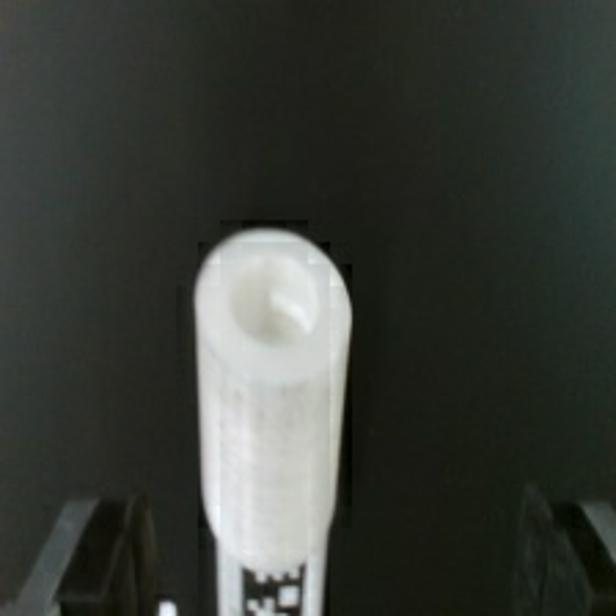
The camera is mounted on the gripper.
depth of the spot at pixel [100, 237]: 14.0 cm
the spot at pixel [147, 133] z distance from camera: 13.5 cm
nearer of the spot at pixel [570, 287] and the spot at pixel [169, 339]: the spot at pixel [169, 339]
